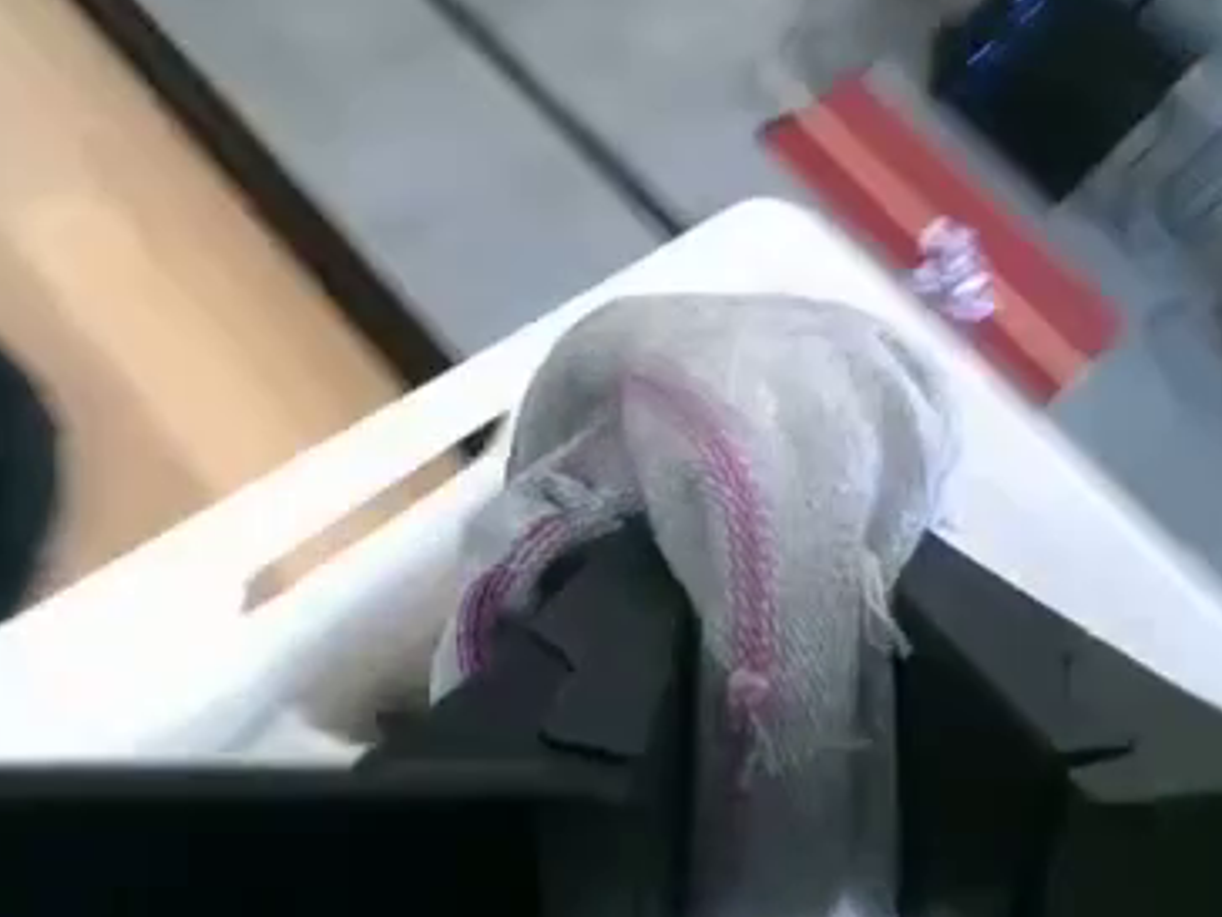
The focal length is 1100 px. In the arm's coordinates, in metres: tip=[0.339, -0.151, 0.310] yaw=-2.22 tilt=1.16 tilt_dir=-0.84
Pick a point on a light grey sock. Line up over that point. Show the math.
Light grey sock: pixel (726, 485)
Where the gripper would land: (777, 548)
Offset right in the image ≈ -0.017 m
Offset up in the image ≈ -0.011 m (measured parallel to the ground, though from here the point appears above the landing spot)
Image right, in the arm's axes = (cos(yaw), sin(yaw)) = (cos(-2.22), sin(-2.22)) = (-0.605, -0.797)
Image up, in the arm's axes = (-sin(yaw), cos(yaw)) = (0.797, -0.605)
Move = offset right × image right + offset up × image up = -0.017 × (-0.605, -0.797) + (-0.011) × (0.797, -0.605) = (0.002, 0.020) m
Target = tip + move = (0.339, -0.151) + (0.002, 0.020) = (0.341, -0.131) m
Distance to move = √(0.002² + 0.020²) = 0.02010 m
Lined up before moving (within 0.02 m)? 0.02010 ≥ 0.02, so no
